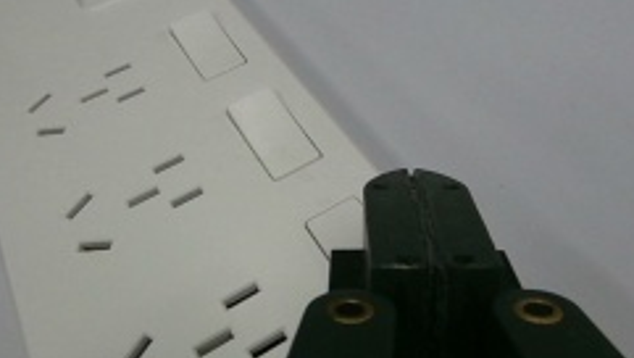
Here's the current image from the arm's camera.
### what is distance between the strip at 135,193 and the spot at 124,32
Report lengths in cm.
approx 6.6 cm

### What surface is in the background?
It is a plain, pale grey surface.

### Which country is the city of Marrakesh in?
Marrakesh is in Morocco.

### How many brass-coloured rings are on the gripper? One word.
Two

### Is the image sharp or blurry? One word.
Blurry

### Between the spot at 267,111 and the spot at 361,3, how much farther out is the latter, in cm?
The spot at 361,3 is farther by 6.8 cm.

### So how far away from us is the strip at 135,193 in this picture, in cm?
About 14.2 cm.

